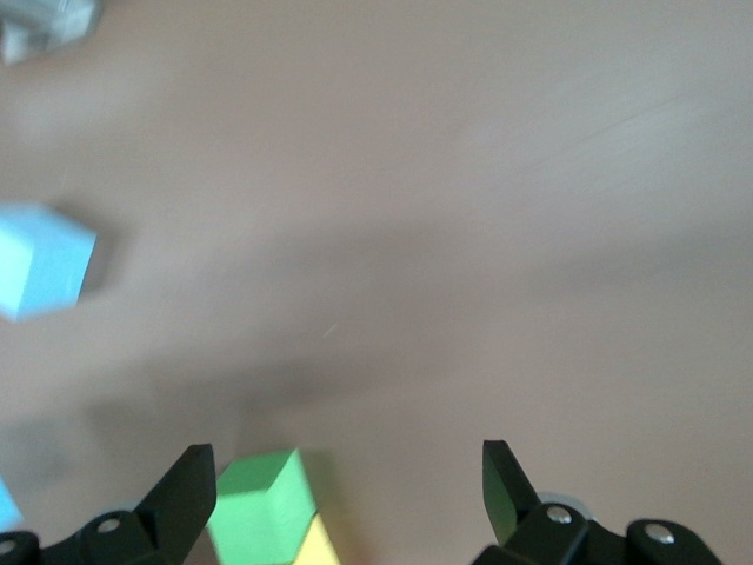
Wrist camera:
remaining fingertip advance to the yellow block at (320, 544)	0.209 m.
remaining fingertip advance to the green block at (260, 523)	0.160 m.
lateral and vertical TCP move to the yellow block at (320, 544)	0.038 m left, 0.192 m down.
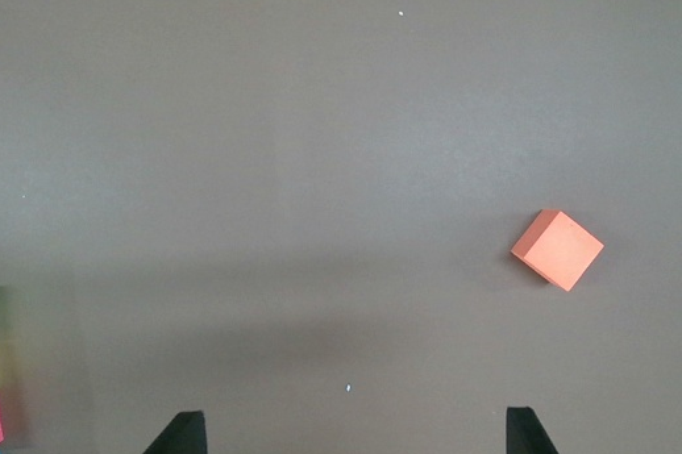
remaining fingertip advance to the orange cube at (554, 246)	0.357 m.
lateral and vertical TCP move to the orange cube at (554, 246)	0.182 m right, 0.004 m up.
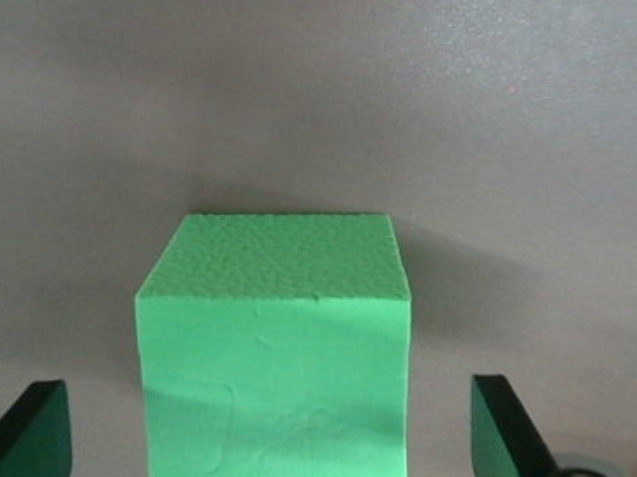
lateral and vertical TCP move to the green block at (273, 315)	0.002 m right, 0.024 m up.
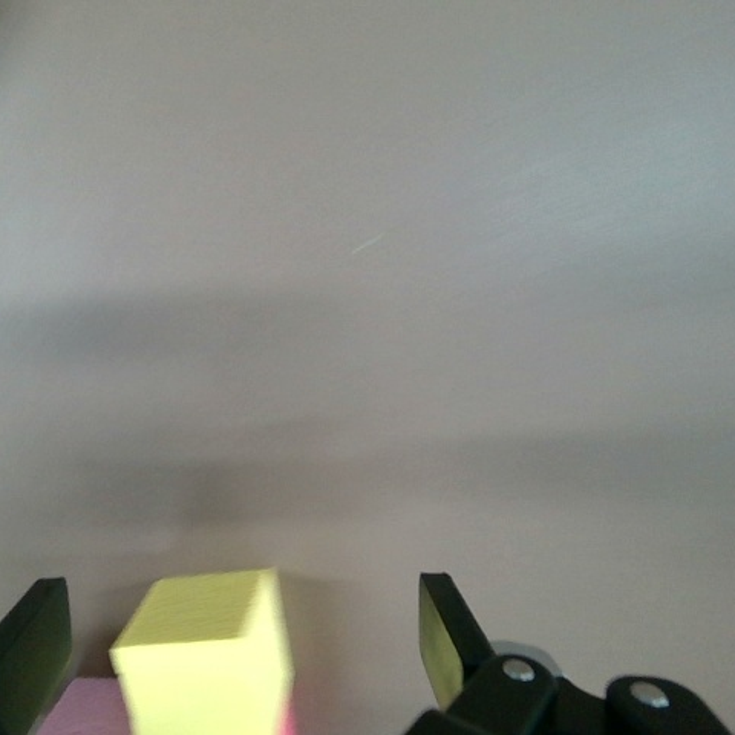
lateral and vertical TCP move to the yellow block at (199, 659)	0.023 m left, 0.069 m down.
